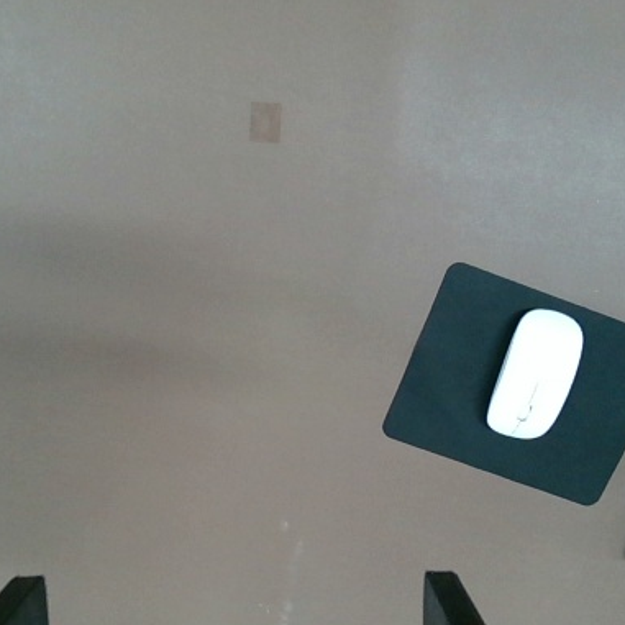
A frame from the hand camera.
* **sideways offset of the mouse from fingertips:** right: 22.1 centimetres
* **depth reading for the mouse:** 52.0 centimetres
